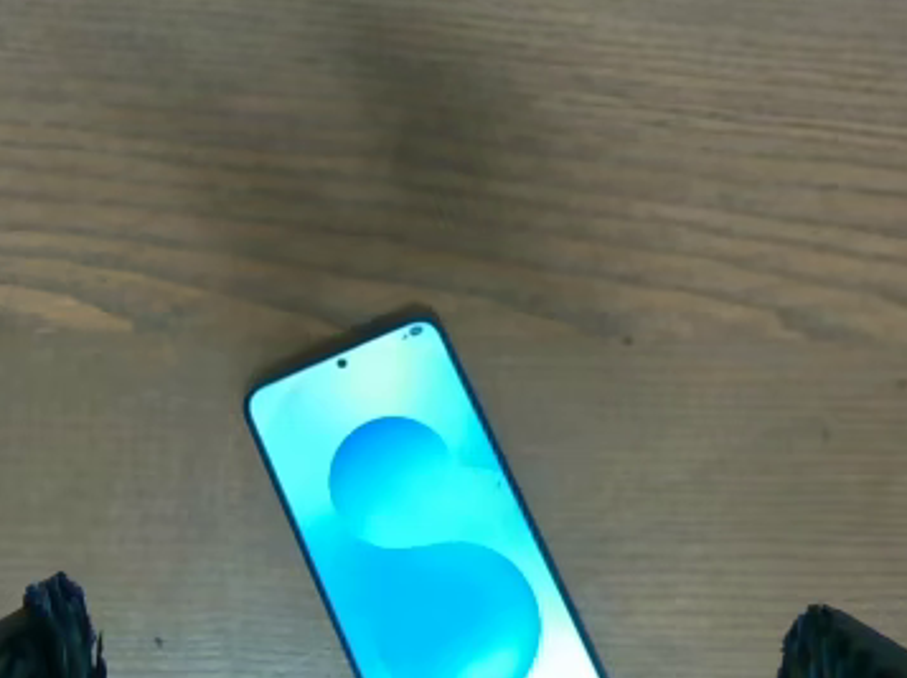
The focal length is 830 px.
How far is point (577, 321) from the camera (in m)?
0.31
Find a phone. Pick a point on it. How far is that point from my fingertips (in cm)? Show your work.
Where the fingertips would meet: pixel (429, 656), depth ~ 9.5 cm
Phone: pixel (473, 658), depth ~ 27.3 cm
Ahead = object depth - fingertip depth = 27.3 - 9.5 = 17.8 cm
Right of the fingertips ~ 1.3 cm
Down from the fingertips ~ 6.4 cm
Total distance = sqrt(ahead**2 + right**2 + down**2) = sqrt(17.8**2 + 1.3**2 + 6.4**2) = 19.0 cm
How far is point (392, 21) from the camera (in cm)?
32.6
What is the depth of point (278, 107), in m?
0.31
